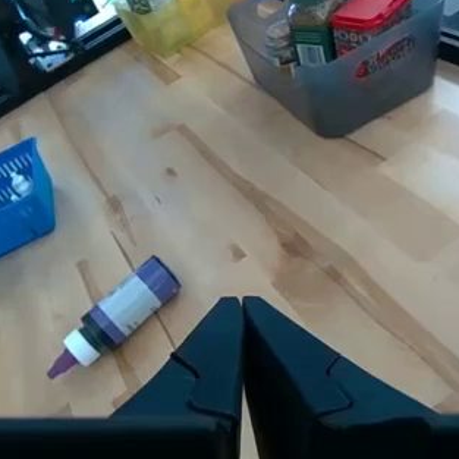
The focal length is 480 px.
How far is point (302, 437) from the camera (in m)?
0.06
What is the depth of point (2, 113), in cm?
75.1
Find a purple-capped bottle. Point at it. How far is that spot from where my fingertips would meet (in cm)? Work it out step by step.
Where the fingertips would meet: pixel (253, 324), depth ≈ 10.9 cm
Purple-capped bottle: pixel (150, 288), depth ≈ 36.1 cm
Forward = object depth - fingertip depth = 36.1 - 10.9 = 25.2 cm
Right of the fingertips ≈ -5.4 cm
Down from the fingertips ≈ 1.5 cm
Straight-line distance = sqrt(forward^2 + right^2 + down^2) = sqrt(25.2^2 + (-5.4)^2 + 1.5^2) = 25.8 cm
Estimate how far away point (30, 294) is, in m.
0.45
